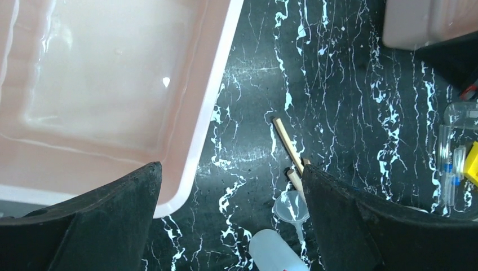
> Which side of the frame, left or right, holds the tray located at (113, 84)?
A: left
B: right
A
> If this image were rotated 180 degrees, which side of the gripper would the bottle located at (276, 254) be on, left or right?
A: left
B: right
A
> Splitting the photo into two halves along a vertical line through the gripper, is the clamps located at (287, 141) missing from the right or left part?
A: left
B: right
A
> Would a small pan to the right move the tray located at (113, 84) closer to the edge of the picture?
A: yes
B: no
A
